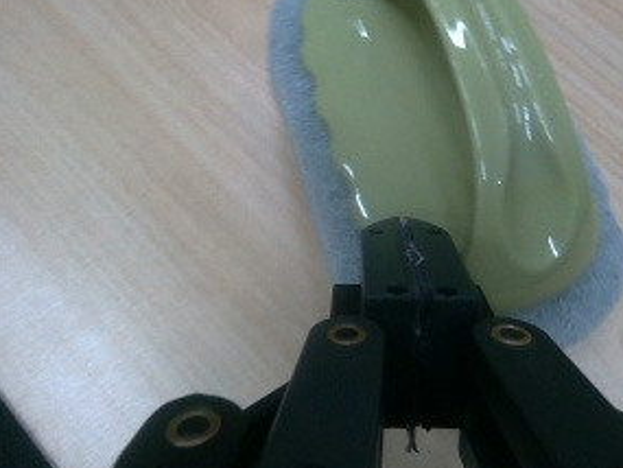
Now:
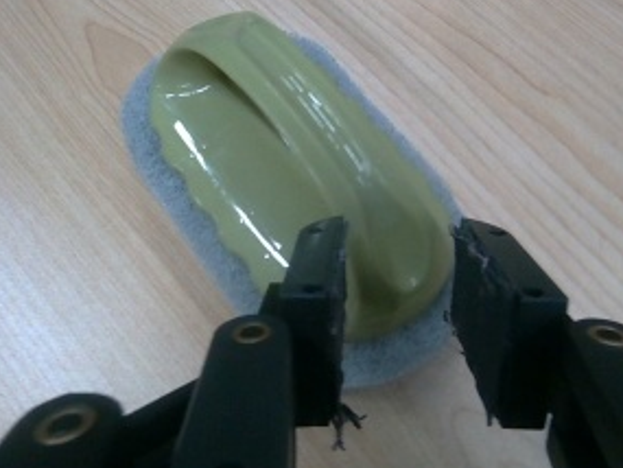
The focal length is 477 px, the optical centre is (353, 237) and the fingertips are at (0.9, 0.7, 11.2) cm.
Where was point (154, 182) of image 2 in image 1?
[283, 79]
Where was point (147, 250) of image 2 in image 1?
[265, 175]
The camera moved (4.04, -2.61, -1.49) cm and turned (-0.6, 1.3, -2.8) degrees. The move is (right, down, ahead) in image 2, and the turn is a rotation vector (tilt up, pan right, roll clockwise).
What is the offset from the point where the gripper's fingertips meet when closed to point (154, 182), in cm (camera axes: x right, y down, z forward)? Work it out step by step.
Same point in image 1: (283, 79)
Lens distortion: small
Without the rotation = (283, 79) rotated by (0.6, -1.3, 2.8) degrees = (280, 69)
Shift in x = 280 - 154 = 126 px
Pixels from centre = 280 - 353 = -73 px
Depth = (focal length * move right - pixels from centre * move ahead) / shift = (477 * 4.04 - (-73) * (-1.49)) / 126 = (1927.08 - 108.77) / 126 = 1818.31 / 126 = 14.4 cm
Right of the camera = (x - centre x) * depth / focal length = (154 - 353) * 14.4 / 477 = -6.0 cm
Down from the camera = (y - centre y) * depth / focal length = (182 - 237) * 14.4 / 477 = -1.7 cm
Offset = (right, down, depth) - fingertips = (-6.0, -1.7, 14.4) - (0.9, 0.7, 11.2) = (-6.9, -2.4, 3.2) cm
If I closed now, would that point be between the fingertips? no
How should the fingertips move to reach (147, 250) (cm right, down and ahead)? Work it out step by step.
Same point in image 1: (265, 175)
Lens distortion: small
Without the rotation = (265, 175) rotated by (0.6, -1.3, 2.8) degrees = (257, 165)
Shift in x = 257 - 147 = 110 px
Pixels from centre = 257 - 353 = -96 px
Depth = (focal length * move right - pixels from centre * move ahead) / shift = (477 * 4.04 - (-96) * (-1.49)) / 110 = (1927.08 - 143.04) / 110 = 1784.04 / 110 = 16.2 cm
Right of the camera = (x - centre x) * depth / focal length = (147 - 353) * 16.2 / 477 = -7.0 cm
Down from the camera = (y - centre y) * depth / focal length = (250 - 237) * 16.2 / 477 = 0.4 cm
Offset = (right, down, depth) - fingertips = (-7.0, 0.4, 16.2) - (0.9, 0.7, 11.2) = (-7.9, -0.3, 5.0) cm
If I closed now, would that point be between the fingertips? no
